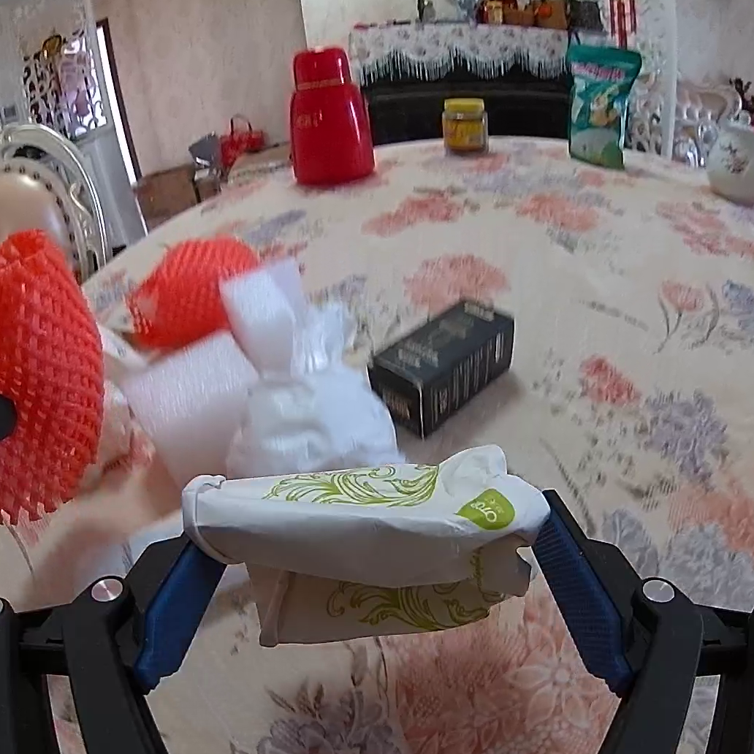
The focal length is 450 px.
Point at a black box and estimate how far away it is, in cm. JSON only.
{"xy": [442, 364], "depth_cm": 22.6}
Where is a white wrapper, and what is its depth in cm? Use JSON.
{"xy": [389, 549], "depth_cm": 9.5}
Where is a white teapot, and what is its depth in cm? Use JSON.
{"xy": [742, 173], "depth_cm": 51.0}
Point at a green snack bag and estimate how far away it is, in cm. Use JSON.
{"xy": [604, 74], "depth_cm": 59.6}
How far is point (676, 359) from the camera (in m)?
0.269
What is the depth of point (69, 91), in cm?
216.7
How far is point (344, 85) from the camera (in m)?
0.591
